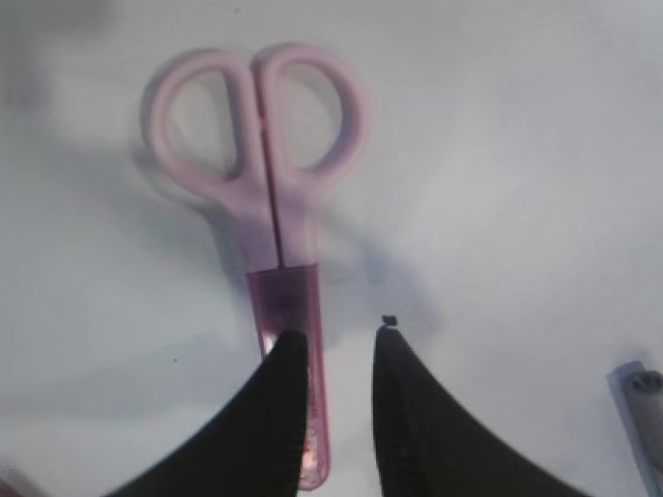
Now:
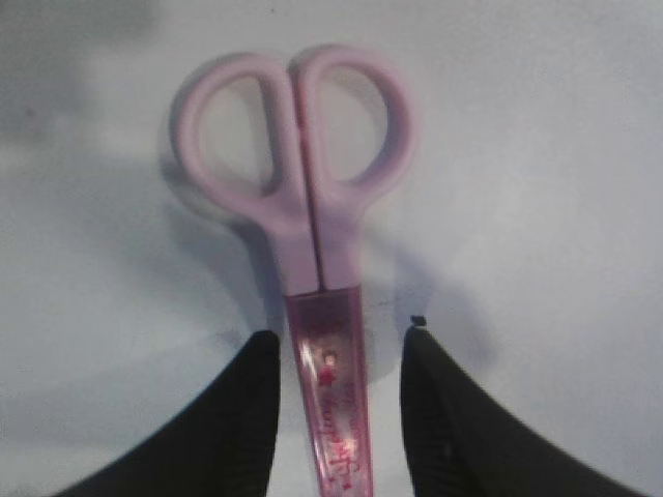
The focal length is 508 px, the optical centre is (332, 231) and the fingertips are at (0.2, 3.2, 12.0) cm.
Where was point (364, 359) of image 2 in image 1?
[320, 330]
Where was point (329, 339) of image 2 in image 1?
[288, 312]
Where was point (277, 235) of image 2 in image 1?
[239, 217]
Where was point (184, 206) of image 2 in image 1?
[154, 190]
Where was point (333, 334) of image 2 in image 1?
[291, 309]
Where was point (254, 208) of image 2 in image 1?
[219, 192]
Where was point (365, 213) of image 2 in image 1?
[320, 197]
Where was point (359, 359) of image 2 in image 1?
[316, 330]
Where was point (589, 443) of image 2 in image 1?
[524, 412]
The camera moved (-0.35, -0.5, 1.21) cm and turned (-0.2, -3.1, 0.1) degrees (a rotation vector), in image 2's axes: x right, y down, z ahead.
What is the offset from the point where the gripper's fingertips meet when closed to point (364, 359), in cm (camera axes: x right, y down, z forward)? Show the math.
Match in image 1: (320, 330)
Lens distortion: small
With the camera's turn undone = (320, 330) rotated by (0.2, 3.1, -0.1) degrees = (348, 328)
Parallax in y = 328 - 359 = -31 px
Pixels from centre = 328 - 231 = 97 px
Depth = (focal length * move down - pixels from centre * move ahead) / parallax = (508 * (-0.5) - 97 * 1.21) / (-31) = (-254 - 117.37) / (-31) = -371.37 / (-31) = 12.0 cm
Right of the camera = (x - centre x) * depth / focal length = (364 - 332) * 12.0 / 508 = 0.8 cm
Down from the camera = (y - centre y) * depth / focal length = (359 - 231) * 12.0 / 508 = 3.0 cm
Offset = (right, down, depth) - fingertips = (0.8, 3.0, 12.0) - (0.2, 3.2, 12.0) = (0.6, -0.2, 0.0) cm
Between the fingers? yes
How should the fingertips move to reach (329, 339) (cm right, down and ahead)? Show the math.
Match in image 1: (288, 312)
Lens distortion: small
With the camera's turn undone = (288, 312) rotated by (0.2, 3.1, -0.1) degrees = (316, 310)
Parallax in y = 310 - 339 = -29 px
Pixels from centre = 310 - 231 = 79 px
Depth = (focal length * move down - pixels from centre * move ahead) / parallax = (508 * (-0.5) - 79 * 1.21) / (-29) = (-254 - 95.59) / (-29) = -349.59 / (-29) = 12.1 cm
Right of the camera = (x - centre x) * depth / focal length = (329 - 332) * 12.1 / 508 = -0.1 cm
Down from the camera = (y - centre y) * depth / focal length = (339 - 231) * 12.1 / 508 = 2.6 cm
Offset = (right, down, depth) - fingertips = (-0.1, 2.6, 12.1) - (0.2, 3.2, 12.0) = (-0.3, -0.6, 0.1) cm
Between the fingers? yes
